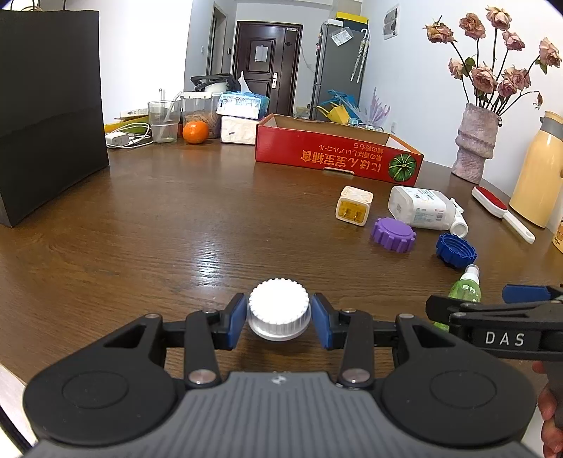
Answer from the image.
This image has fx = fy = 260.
- How far from the camera would you say the spot at (x=68, y=263) is?
- Around 197 mm.
- Locate the white ribbed cap with one point.
- (x=279, y=305)
- Which has the lower depth value, the spot at (x=443, y=172) or the spot at (x=306, y=192)?
- The spot at (x=306, y=192).
